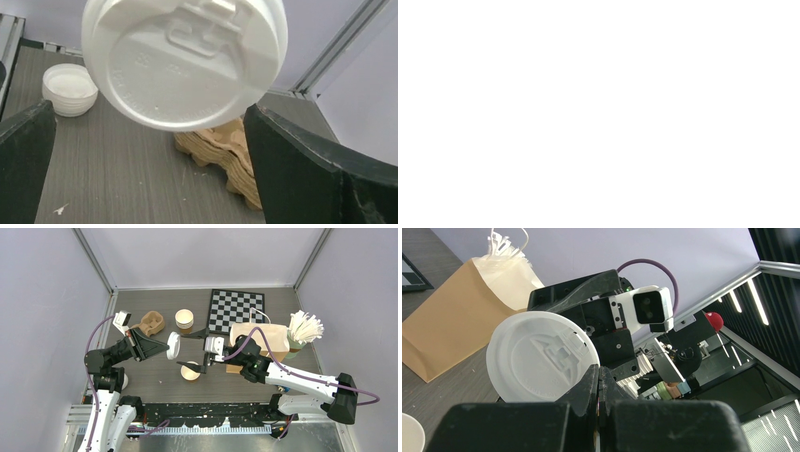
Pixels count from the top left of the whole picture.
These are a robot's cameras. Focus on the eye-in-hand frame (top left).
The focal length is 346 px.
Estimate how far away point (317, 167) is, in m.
0.084
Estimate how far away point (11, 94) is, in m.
0.564
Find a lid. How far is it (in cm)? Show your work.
Position in the image: (184, 45)
Endpoints: (90, 71), (282, 5)
Size in pixels = √((282 − 90)² + (71 − 5)²) = 203 px
Real size ≈ 8.1 cm
Depth = focal length × real size ÷ size in pixels = 346 × 8.1 ÷ 203 = 13.8 cm
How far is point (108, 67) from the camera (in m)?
0.145
